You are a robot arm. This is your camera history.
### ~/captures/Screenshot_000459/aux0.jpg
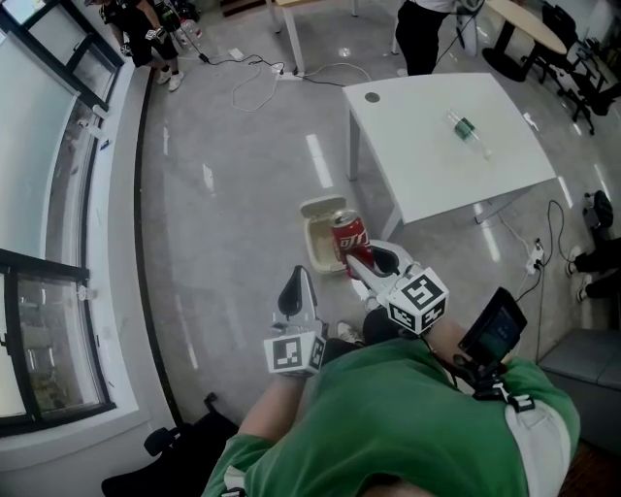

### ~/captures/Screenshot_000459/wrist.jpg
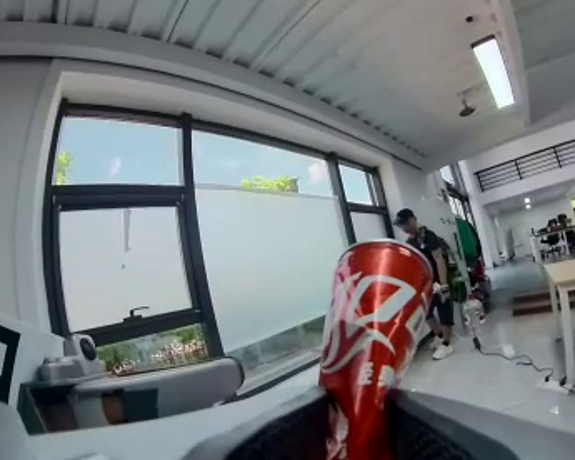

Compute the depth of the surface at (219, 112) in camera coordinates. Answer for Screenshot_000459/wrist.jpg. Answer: The camera is 2.05 meters from the surface at (219, 112).
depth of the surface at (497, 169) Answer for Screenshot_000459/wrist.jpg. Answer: 3.73 meters, roughly.
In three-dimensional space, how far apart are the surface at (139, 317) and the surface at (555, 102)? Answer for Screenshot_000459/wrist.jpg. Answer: About 4.99 meters apart.
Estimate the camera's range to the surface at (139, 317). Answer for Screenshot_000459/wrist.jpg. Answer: The surface at (139, 317) sits about 1.46 meters away.
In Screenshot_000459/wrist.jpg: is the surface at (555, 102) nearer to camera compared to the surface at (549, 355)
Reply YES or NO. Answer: NO
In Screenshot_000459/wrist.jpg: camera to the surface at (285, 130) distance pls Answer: It's about 2.45 meters away.
